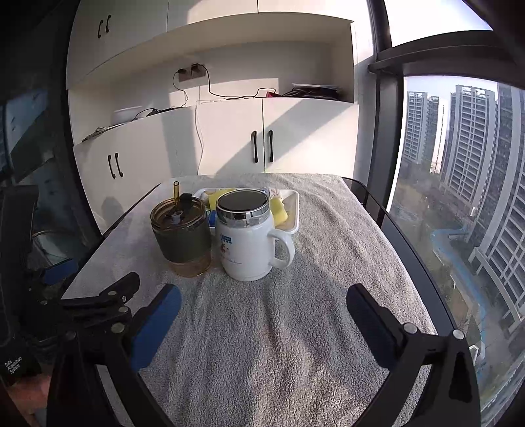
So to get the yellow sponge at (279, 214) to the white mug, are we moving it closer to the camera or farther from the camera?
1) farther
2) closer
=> 2) closer
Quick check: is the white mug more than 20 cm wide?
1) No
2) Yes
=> 1) No
